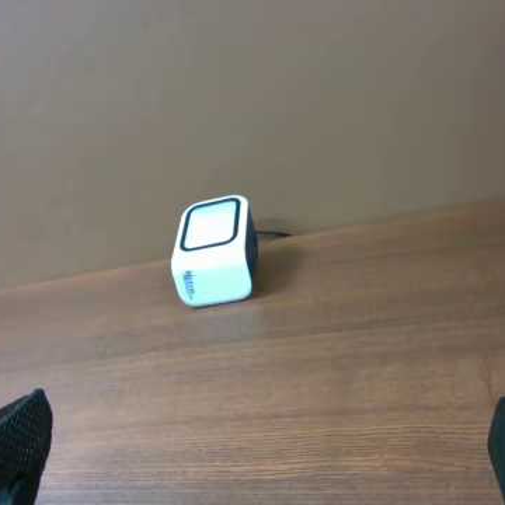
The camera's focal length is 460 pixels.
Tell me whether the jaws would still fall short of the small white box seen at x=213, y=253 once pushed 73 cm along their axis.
Nope

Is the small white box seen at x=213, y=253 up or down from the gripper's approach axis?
Down

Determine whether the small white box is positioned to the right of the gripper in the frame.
Nope

